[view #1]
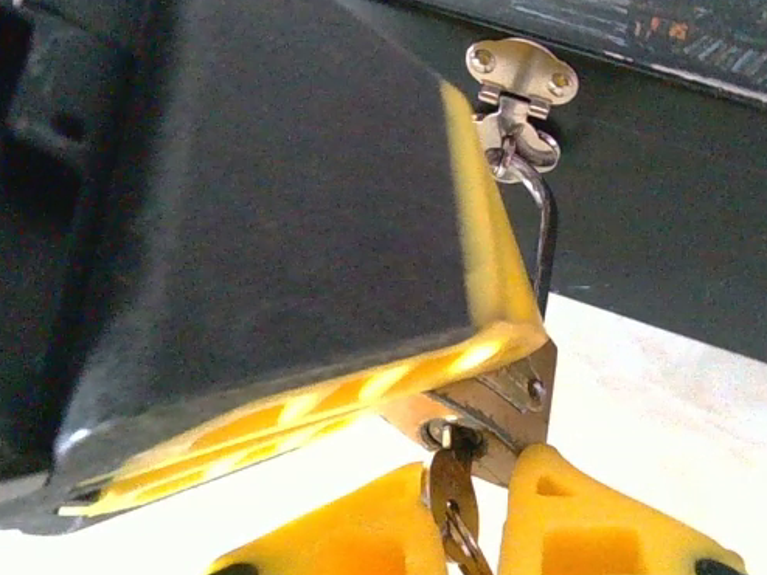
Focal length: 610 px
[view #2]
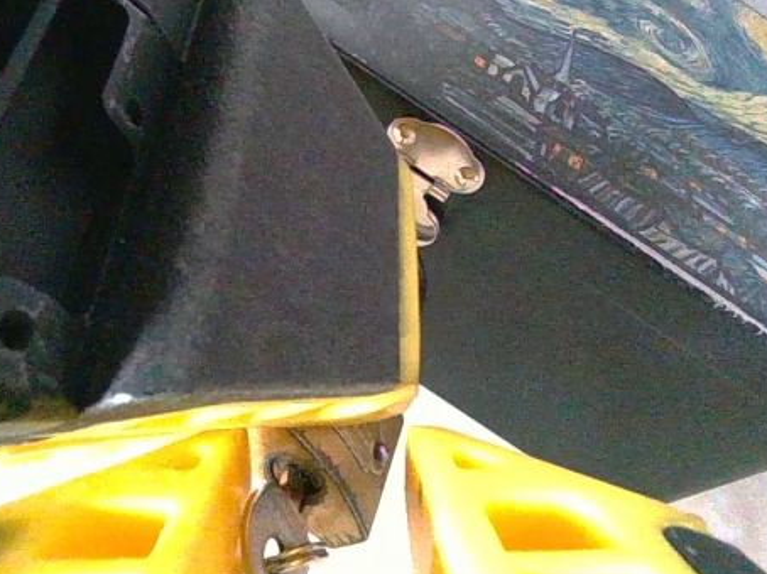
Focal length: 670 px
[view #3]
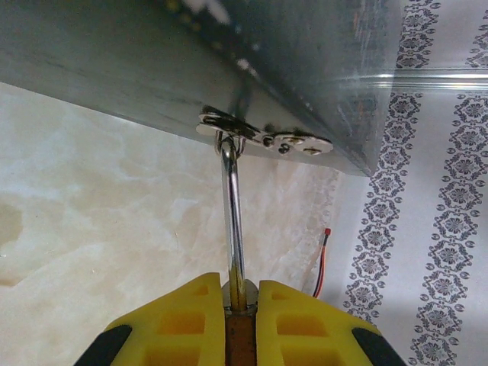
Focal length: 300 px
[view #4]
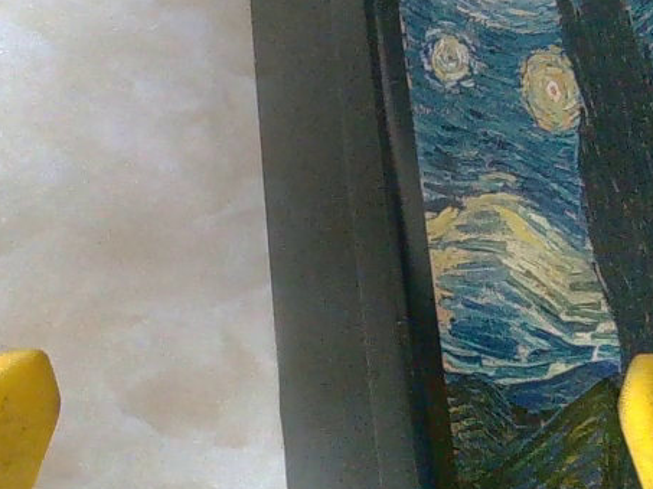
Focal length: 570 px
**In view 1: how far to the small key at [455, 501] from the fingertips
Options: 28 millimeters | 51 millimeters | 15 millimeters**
15 millimeters

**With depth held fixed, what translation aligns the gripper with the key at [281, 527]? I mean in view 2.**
7 millimeters left, 7 millimeters down.

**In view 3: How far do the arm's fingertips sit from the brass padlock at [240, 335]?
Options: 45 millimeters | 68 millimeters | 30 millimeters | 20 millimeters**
20 millimeters

